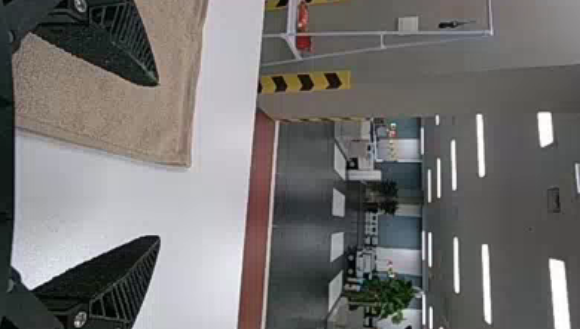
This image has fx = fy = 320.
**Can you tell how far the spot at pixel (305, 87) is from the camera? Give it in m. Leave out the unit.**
2.23

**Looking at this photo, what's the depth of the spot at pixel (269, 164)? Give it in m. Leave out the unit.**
3.07

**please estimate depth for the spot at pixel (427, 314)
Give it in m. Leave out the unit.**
11.48

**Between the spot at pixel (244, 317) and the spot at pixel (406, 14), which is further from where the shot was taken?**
spot at pixel (244, 317)

